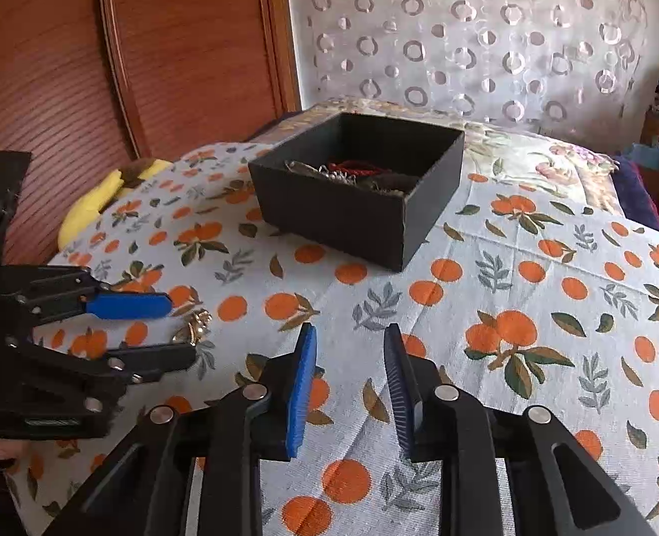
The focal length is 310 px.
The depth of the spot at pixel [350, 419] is 13 cm.
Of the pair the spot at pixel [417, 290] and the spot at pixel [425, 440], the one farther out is the spot at pixel [417, 290].
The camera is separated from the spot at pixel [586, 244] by 19 cm.
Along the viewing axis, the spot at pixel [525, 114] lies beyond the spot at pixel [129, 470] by 144 cm.
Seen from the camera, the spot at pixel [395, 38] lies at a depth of 157 cm.
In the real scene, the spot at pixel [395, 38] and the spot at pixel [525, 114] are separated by 97 cm, point to point.
